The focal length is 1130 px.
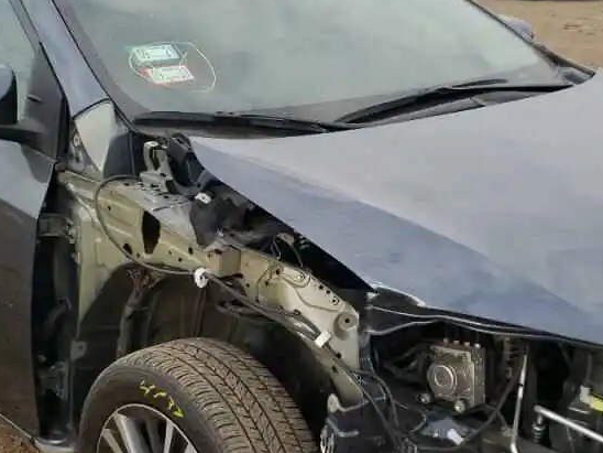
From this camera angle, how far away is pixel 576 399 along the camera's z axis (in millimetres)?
2247

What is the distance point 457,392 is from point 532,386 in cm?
15

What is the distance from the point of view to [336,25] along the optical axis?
340 cm

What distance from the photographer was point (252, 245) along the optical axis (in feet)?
8.41

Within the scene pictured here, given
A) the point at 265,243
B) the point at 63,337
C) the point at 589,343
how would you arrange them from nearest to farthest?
1. the point at 589,343
2. the point at 265,243
3. the point at 63,337

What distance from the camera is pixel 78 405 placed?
120 inches

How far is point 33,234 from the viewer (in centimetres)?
289

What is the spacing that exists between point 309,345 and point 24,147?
0.98m

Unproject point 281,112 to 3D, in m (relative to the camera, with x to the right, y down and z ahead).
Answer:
(-0.05, -0.29, 2.96)

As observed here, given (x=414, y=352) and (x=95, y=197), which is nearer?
(x=414, y=352)

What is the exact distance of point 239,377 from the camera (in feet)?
8.43

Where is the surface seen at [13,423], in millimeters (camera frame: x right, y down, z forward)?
(-816, 559, 3182)

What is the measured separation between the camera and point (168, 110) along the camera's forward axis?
287cm

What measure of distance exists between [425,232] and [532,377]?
370mm

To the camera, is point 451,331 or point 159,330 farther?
point 159,330

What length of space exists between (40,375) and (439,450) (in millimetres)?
1275

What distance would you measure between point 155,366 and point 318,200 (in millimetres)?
563

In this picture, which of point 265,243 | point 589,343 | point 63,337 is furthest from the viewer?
point 63,337

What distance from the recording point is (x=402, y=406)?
7.56 feet

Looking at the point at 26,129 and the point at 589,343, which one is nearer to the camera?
the point at 589,343

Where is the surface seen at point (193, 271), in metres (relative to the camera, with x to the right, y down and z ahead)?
(-0.25, 0.11, 2.63)

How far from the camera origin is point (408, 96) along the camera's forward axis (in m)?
3.15

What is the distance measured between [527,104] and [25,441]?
6.19 feet
